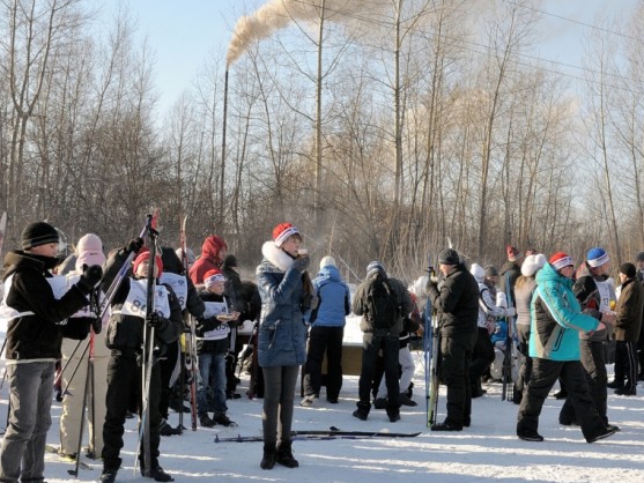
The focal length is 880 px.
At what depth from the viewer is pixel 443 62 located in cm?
2884

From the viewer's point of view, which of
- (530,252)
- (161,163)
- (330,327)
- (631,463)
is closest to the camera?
(631,463)

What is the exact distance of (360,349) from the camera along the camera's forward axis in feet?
40.3

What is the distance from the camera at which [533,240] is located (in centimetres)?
4122

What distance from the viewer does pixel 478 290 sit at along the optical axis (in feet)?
31.3

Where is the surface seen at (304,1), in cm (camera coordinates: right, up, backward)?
(-54, 750, -2746)

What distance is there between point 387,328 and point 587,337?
2287 millimetres

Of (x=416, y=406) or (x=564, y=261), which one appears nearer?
(x=564, y=261)

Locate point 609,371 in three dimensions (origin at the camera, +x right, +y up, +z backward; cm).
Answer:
(485, -219, -1463)

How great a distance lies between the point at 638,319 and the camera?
1200 cm

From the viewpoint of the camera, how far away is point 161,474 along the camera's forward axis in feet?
21.6

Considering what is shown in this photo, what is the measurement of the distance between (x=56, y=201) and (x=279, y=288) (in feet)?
87.1

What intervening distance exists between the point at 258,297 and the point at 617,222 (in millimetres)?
30773

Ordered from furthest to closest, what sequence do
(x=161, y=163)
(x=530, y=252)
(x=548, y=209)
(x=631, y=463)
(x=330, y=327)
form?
(x=548, y=209), (x=161, y=163), (x=530, y=252), (x=330, y=327), (x=631, y=463)

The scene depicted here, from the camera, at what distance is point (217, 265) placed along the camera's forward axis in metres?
10.4

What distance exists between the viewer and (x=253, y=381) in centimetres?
1134

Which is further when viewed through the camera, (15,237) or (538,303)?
(15,237)

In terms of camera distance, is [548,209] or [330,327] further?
[548,209]

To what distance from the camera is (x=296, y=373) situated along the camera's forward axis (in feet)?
24.0

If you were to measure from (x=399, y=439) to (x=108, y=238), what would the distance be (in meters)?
23.8

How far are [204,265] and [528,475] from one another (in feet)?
15.6

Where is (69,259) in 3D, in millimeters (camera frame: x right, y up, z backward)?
(-2640, -188, -9242)

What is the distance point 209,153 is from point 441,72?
40.0ft
